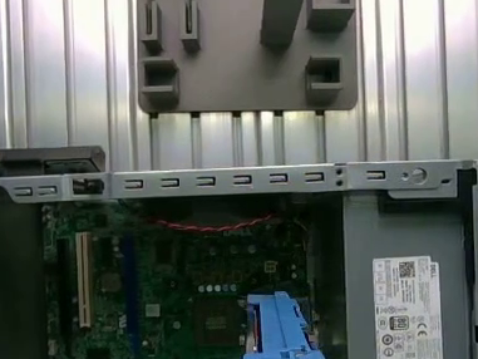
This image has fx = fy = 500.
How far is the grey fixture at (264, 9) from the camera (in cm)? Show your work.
Real size: about 19.8 cm
Edge pixels: (137, 12), (357, 8)
Apparent size = sqrt((357 - 137)^2 + (12 - 8)^2) = 220 px
Depth = focal length * real size / apparent size = 500 * 19.8 / 220 = 45.0 cm
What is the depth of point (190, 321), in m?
0.460
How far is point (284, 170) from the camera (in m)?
0.302
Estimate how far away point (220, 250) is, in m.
0.459
